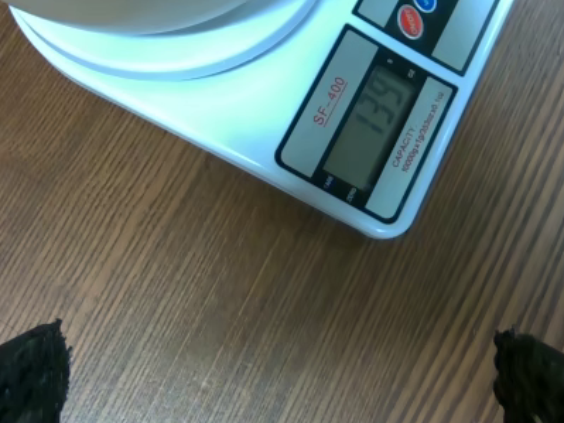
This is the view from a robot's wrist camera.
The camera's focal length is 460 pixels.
depth of the scale
Reply in plain English.
=> Along the camera's viewing axis, the scale is 18.7 centimeters out.
Tell me if the display would slide into a 1 centimeter opening without touching the sides. Reply YES or NO.
=> NO
Work out how long the display is. Reply in plain English.
=> The real-world length of the display comes to approximately 5.0 centimeters.
what depth is the display at
Reply in plain English.
=> From where the picture was taken, the display is about 18.8 centimeters away.
